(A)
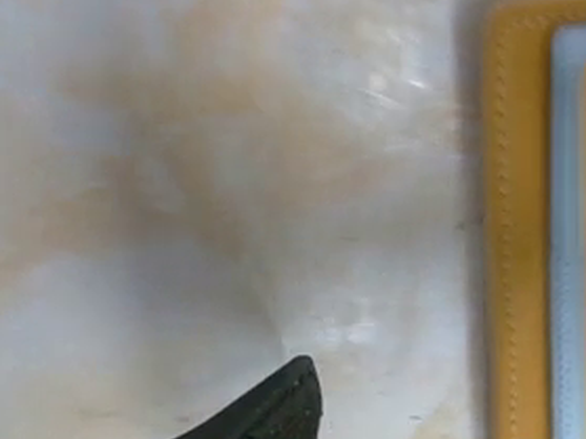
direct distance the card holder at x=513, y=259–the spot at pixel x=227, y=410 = 6.5 cm
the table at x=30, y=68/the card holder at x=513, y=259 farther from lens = the card holder
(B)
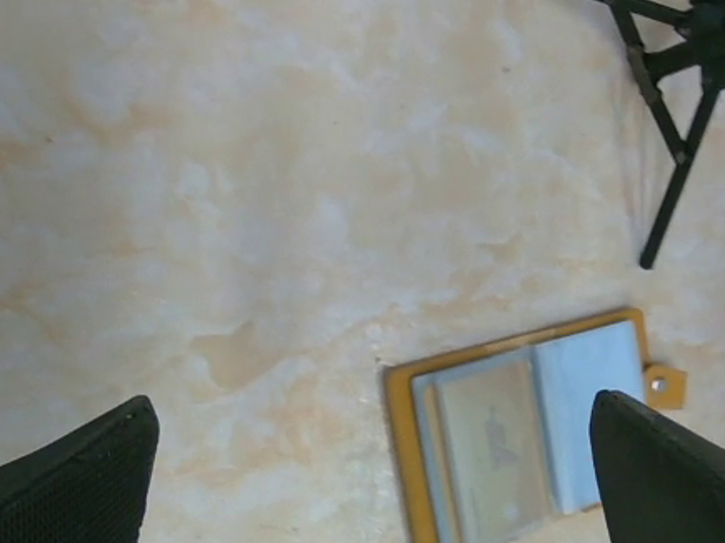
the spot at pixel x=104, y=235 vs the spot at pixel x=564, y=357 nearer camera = the spot at pixel x=104, y=235
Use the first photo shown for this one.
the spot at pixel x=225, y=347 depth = 15.9 cm
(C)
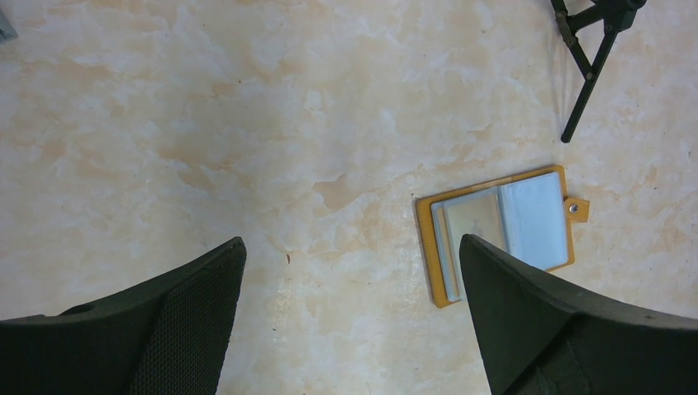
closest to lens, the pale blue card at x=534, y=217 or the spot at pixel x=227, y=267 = the spot at pixel x=227, y=267
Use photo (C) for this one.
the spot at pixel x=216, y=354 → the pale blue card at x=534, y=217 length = 31.6 cm
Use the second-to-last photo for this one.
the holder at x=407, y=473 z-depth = 34.7 cm
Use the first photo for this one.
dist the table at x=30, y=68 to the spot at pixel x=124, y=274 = 3.3 cm
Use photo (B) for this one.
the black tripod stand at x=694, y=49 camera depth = 35.6 cm
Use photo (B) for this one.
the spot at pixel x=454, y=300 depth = 36.5 cm
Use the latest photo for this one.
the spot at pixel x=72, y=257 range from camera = 26.4 cm
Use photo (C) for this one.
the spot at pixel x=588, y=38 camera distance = 35.3 cm
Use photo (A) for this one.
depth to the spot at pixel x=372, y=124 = 15.5 cm
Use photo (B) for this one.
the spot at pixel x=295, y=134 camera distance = 33.8 cm
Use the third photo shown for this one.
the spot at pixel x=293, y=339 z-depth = 30.8 cm
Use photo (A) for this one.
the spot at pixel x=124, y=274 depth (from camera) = 15.1 cm
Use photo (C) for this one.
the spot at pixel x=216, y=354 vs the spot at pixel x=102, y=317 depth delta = 4.9 cm
